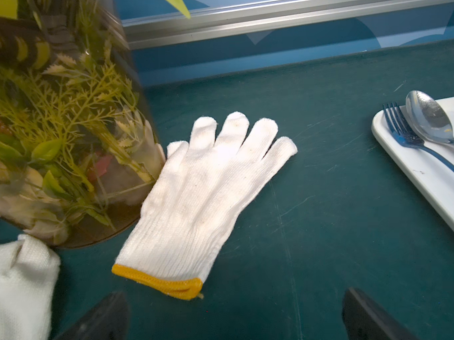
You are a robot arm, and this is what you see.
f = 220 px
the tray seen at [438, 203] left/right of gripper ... Right.
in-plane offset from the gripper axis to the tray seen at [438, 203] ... 17.1 cm to the right, 2.8 cm down.
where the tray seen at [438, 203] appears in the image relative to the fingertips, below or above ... Above.
